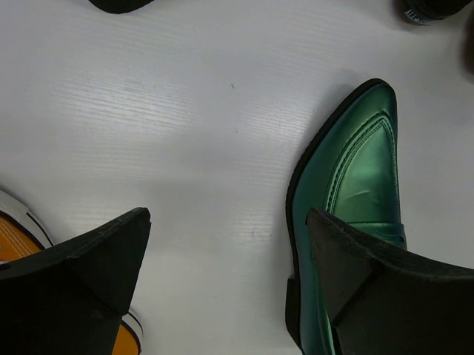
<question>Suppose a robot labels objects in order along a horizontal pass, and the orange sneaker at (24,236) gets a later label than the dark green leather-look loafer at (344,175). Did it start at the right or left?</question>
<answer>Right.</answer>
<question>From the wrist camera's view, on which side of the gripper, right or left, could another object sit without sharing the orange sneaker at (24,236)'s side?</question>
<answer>Right.</answer>
<question>Which half of the photo would you search to find the dark green leather-look loafer at (344,175), left or right?</question>
<answer>Right.</answer>
